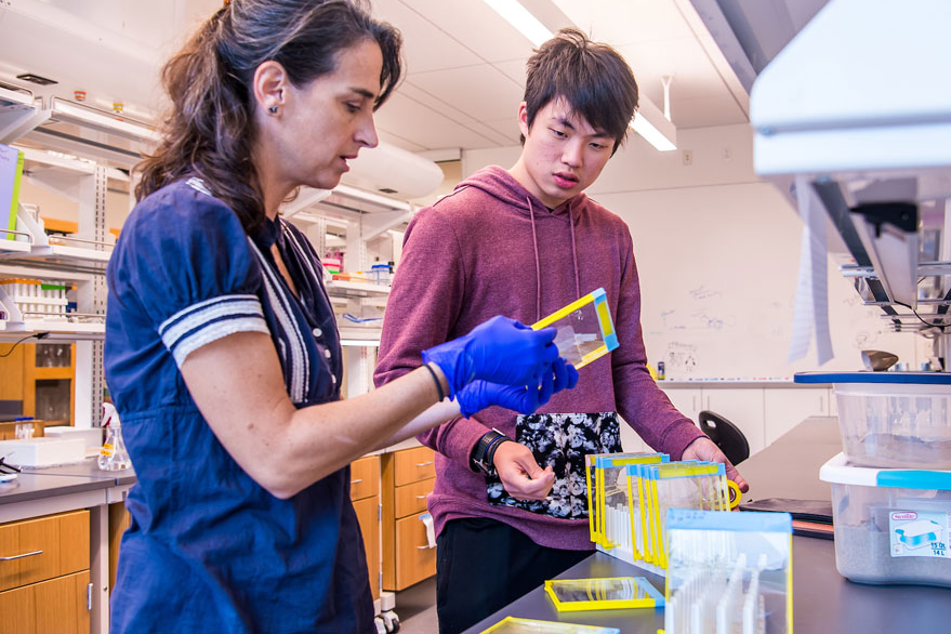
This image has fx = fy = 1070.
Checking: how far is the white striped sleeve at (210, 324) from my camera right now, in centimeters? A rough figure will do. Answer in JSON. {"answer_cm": 114}
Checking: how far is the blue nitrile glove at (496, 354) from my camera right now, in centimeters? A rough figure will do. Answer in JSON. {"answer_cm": 134}
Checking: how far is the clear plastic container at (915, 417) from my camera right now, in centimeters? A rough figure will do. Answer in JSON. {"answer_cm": 146}
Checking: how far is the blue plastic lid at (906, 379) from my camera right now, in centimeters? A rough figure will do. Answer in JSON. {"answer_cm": 147}
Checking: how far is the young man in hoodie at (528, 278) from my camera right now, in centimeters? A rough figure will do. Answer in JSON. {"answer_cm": 173}
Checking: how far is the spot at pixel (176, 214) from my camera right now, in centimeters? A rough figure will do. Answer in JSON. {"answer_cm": 116}
